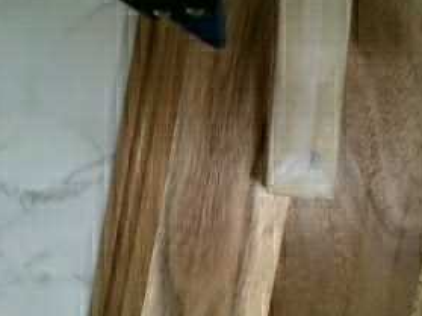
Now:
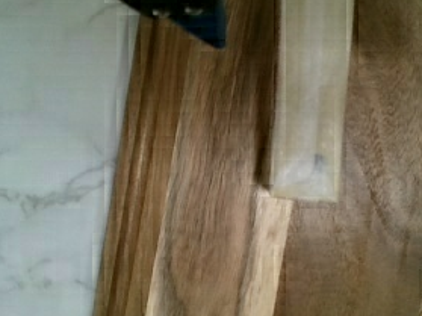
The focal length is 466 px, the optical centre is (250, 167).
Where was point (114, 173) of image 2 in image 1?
[112, 168]
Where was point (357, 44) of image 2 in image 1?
[355, 44]
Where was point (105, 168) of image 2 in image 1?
[104, 164]
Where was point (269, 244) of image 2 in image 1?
[266, 240]
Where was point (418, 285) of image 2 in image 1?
[412, 281]
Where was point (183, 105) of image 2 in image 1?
[182, 101]
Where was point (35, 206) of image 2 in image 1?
[34, 200]
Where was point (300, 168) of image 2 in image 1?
[296, 165]
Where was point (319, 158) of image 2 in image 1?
[316, 155]
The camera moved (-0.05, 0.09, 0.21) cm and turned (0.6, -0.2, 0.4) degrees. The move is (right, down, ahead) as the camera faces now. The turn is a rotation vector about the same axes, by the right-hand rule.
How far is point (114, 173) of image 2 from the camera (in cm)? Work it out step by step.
In image 1: (112, 168)
Lens distortion: small
Without the rotation = (112, 168) rotated by (-0.6, 0.2, -0.4) degrees = (114, 174)
Parallax in y = 174 − 173 = 1 px, too small to triangulate
Depth ≈ 24.7 cm
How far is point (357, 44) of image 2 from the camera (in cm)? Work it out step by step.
In image 1: (355, 44)
Lens distortion: small
Without the rotation = (355, 44) rotated by (-0.6, 0.2, -0.4) degrees = (356, 48)
Parallax in y = 48 − 44 = 4 px, too small to triangulate
Depth ≈ 22.8 cm
